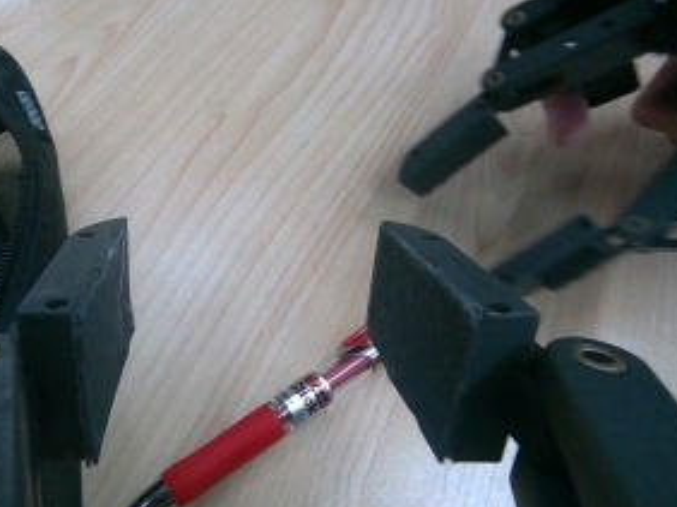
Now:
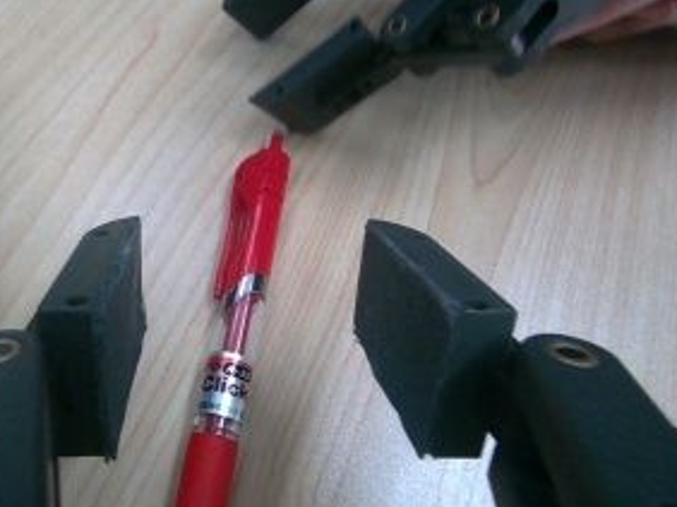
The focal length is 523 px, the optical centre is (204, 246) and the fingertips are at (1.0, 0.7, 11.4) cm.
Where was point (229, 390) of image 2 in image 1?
[304, 400]
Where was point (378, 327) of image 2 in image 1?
[393, 330]
